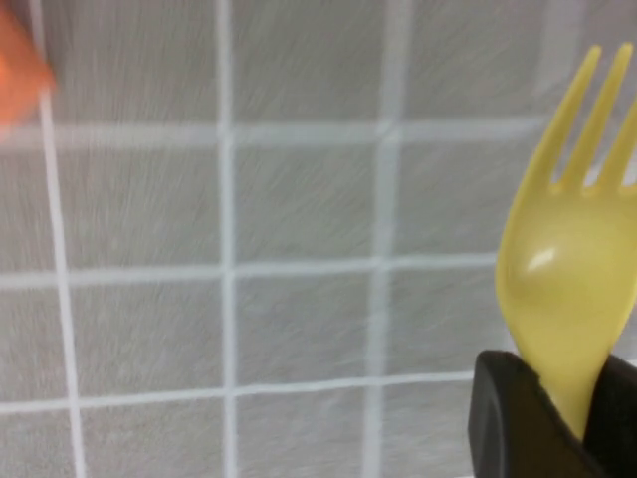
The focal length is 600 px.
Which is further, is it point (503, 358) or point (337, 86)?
point (337, 86)

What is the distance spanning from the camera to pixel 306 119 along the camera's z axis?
214 mm

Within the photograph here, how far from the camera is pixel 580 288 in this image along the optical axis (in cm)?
11.0

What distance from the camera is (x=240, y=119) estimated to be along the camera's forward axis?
0.692 ft

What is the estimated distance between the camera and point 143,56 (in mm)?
201

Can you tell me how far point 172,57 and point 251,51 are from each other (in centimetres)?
2.6

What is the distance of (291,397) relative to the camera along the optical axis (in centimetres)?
23.3

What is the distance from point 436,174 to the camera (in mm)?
226

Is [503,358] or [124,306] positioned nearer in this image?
[503,358]

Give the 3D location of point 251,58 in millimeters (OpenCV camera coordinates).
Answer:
(-22, -65, 207)

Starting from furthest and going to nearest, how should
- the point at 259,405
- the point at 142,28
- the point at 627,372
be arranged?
the point at 259,405 > the point at 142,28 > the point at 627,372

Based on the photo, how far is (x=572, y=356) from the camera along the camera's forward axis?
0.108 metres

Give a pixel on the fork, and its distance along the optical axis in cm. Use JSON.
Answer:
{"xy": [562, 290], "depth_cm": 11.0}

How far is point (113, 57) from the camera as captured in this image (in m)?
0.200

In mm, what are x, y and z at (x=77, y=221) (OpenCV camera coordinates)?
(-82, -9, 210)

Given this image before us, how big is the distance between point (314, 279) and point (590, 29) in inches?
5.40

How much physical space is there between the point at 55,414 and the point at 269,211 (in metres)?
0.107

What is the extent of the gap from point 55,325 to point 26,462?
5.3 centimetres
